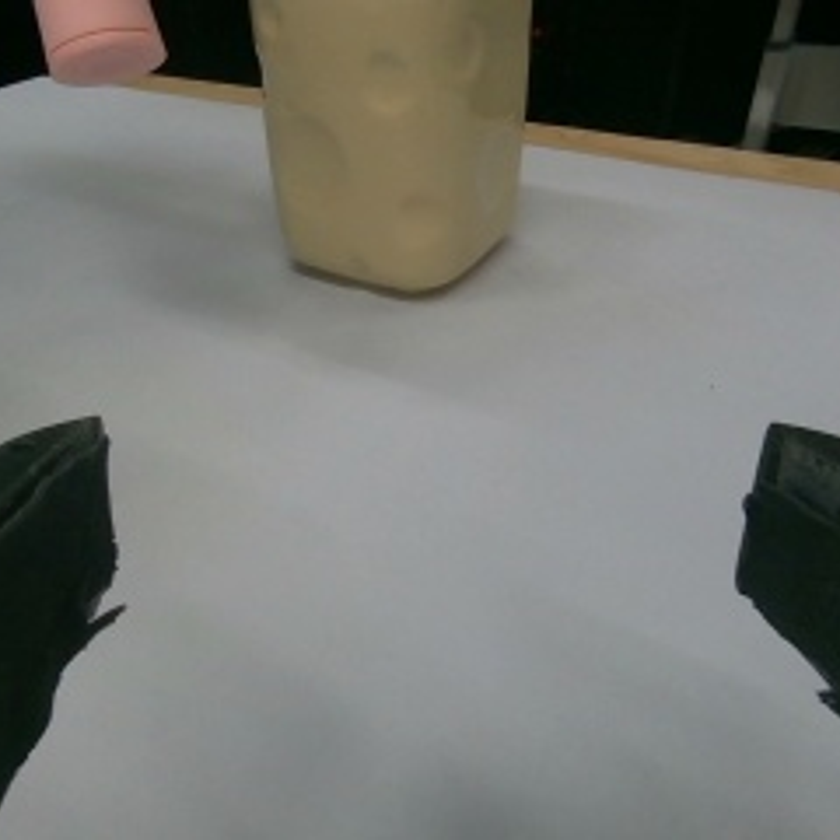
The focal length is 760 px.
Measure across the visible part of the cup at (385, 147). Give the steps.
Physical size ≈ 9.7 cm
Edges: (267, 147), (519, 147)
Apparent size = 519 - 267 = 252 px
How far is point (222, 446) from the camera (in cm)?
23.7
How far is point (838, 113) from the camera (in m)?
1.441
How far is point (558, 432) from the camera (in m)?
0.231
